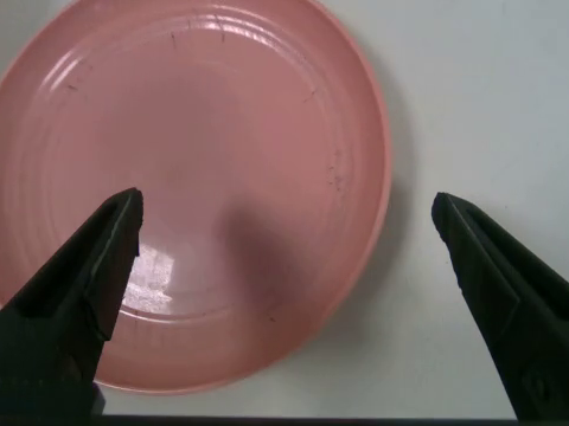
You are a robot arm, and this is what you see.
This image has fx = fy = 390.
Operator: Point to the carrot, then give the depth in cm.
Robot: not in view
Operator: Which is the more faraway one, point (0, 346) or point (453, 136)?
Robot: point (453, 136)
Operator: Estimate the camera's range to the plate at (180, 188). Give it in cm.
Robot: 18.4 centimetres
